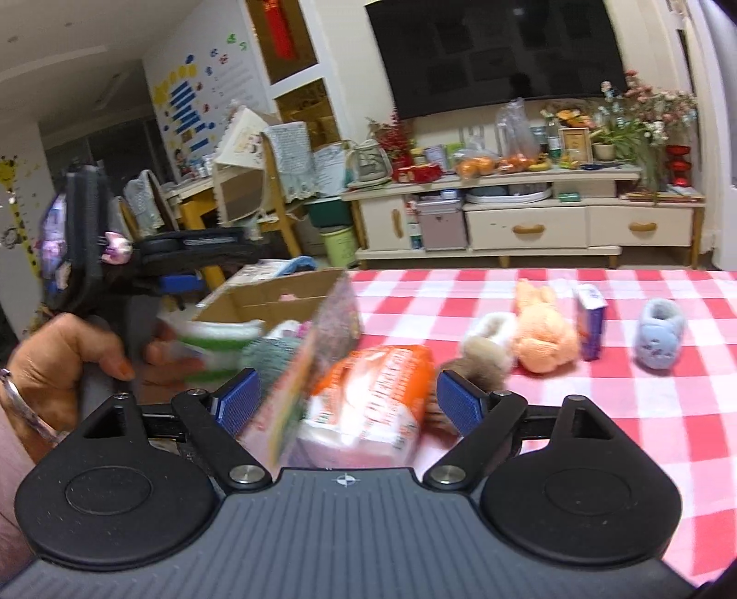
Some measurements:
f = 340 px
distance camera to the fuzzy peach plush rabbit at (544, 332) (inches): 11.0
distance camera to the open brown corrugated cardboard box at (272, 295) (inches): 19.2
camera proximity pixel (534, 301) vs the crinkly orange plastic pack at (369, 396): crinkly orange plastic pack at (369, 396)
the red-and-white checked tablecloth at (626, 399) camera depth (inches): 8.9
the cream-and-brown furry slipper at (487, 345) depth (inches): 10.9
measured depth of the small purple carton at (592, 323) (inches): 10.6
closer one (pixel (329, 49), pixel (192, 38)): pixel (329, 49)
